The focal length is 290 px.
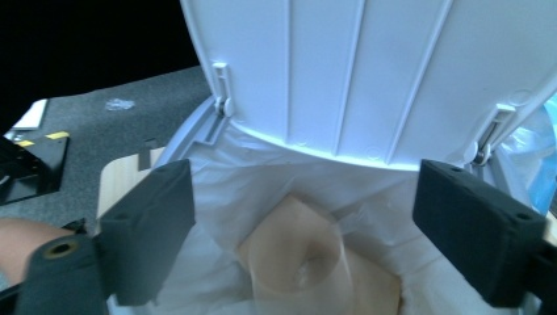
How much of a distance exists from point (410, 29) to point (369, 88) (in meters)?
0.03

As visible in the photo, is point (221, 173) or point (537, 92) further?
point (221, 173)

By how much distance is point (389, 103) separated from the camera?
0.15m

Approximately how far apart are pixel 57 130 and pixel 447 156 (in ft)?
5.76

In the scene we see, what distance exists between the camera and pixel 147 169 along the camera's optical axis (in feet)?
1.51

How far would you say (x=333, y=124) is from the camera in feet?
0.56

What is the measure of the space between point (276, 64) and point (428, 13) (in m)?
0.07

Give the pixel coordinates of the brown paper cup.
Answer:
[309,259]

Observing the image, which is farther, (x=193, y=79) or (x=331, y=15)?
(x=193, y=79)

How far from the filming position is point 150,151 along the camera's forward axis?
47.8 centimetres

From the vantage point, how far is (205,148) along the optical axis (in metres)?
0.18

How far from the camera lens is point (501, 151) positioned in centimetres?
15.7

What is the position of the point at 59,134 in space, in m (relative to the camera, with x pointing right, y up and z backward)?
(-1.085, 0.113, -1.409)

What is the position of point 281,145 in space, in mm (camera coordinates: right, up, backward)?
(2, 8, -190)

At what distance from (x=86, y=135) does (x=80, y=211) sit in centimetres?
42.2

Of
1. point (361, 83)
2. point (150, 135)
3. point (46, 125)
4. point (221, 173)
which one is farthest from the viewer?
point (46, 125)

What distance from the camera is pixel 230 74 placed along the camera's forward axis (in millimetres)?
164

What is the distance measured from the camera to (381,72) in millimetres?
141
